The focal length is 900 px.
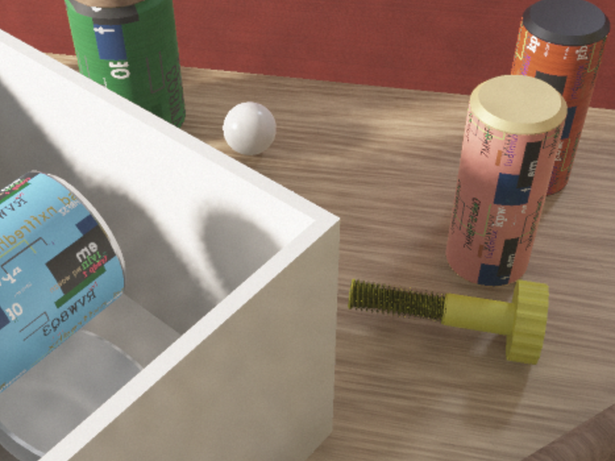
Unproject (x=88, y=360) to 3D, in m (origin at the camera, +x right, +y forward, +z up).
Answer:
(-0.121, 0.492, -0.072)

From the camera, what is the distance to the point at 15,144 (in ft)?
1.843

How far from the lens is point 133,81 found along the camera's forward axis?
0.640 metres

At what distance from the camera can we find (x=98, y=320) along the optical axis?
1.860ft

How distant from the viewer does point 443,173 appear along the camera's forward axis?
67.0 centimetres

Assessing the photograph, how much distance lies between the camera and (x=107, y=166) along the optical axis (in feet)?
1.624

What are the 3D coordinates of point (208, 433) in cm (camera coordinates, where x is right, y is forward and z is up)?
(-4.3, 39.0, -8.8)

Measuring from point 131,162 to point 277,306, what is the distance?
5.45 inches

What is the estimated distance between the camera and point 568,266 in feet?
1.987

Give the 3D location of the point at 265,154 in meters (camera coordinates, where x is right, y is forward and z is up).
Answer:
(-0.032, 0.685, 0.058)

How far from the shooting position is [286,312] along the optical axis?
0.395m

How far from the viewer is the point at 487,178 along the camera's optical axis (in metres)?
0.527

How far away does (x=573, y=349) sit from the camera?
558mm
